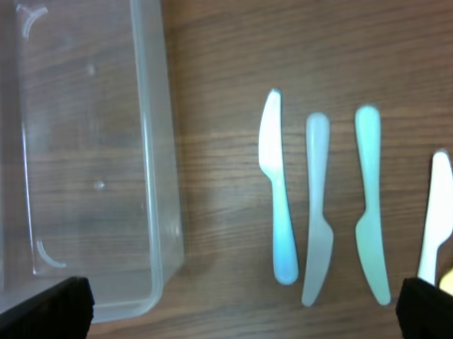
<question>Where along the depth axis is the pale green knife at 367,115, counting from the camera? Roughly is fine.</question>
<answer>292 millimetres.</answer>
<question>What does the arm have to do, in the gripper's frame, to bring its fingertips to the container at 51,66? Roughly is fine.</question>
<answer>201 millimetres to the left, then 38 millimetres up, then 283 millimetres forward.</answer>
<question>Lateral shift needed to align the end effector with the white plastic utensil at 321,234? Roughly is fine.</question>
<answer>72 millimetres to the right.</answer>
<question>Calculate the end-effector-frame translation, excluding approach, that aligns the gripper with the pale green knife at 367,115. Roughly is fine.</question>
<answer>114 millimetres to the right, then 1 millimetre up.</answer>
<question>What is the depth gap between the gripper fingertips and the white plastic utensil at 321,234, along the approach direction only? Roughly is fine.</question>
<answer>174 millimetres.</answer>
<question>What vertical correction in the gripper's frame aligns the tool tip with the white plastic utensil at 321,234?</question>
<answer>It's 97 millimetres down in the gripper's frame.</answer>
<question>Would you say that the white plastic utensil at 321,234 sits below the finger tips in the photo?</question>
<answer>No.</answer>
